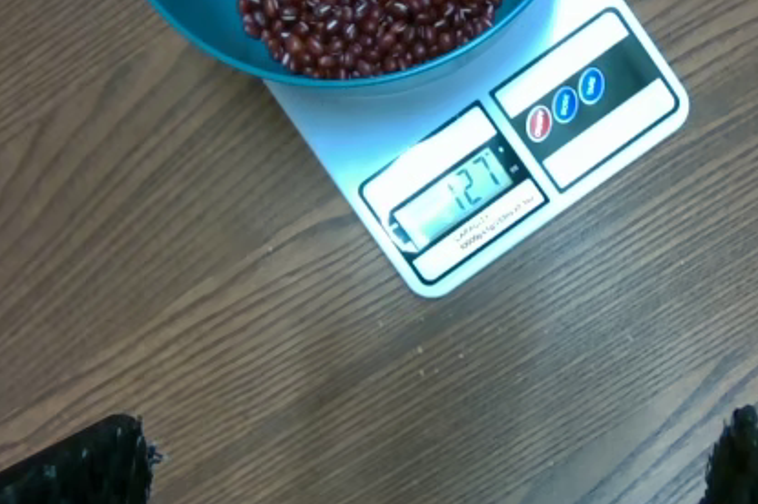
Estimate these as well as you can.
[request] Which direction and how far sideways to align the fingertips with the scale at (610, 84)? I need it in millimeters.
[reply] Right 77 millimeters
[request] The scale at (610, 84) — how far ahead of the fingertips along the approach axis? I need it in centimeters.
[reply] 19.8 centimeters
